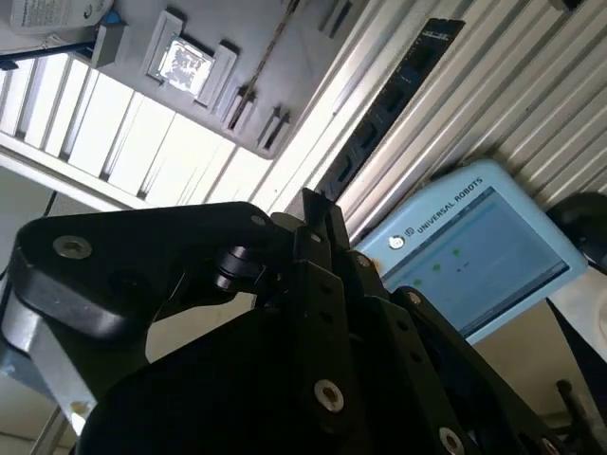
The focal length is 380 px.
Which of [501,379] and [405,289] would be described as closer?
[501,379]

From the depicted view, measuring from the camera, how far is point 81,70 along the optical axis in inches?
12.79

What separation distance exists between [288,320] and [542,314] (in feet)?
6.648

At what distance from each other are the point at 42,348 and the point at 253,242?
0.054m

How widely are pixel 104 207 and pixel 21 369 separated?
0.358 metres

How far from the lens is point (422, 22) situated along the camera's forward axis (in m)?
0.316

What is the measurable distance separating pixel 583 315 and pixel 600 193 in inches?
9.39

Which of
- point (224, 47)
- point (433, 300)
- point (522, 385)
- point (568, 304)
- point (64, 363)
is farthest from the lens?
point (522, 385)

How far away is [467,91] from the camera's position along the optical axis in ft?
1.139

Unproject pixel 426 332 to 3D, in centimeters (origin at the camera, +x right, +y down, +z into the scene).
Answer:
(3.4, 2.9, 10.4)

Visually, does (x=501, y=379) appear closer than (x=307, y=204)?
Yes

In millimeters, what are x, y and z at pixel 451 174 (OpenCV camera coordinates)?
(145, -51, 364)

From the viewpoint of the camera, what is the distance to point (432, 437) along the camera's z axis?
0.200 ft

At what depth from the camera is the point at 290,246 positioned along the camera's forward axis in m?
0.115

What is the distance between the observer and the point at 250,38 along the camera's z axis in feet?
1.015

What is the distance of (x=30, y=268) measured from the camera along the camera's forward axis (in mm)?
64

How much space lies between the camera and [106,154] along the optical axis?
36.7 cm
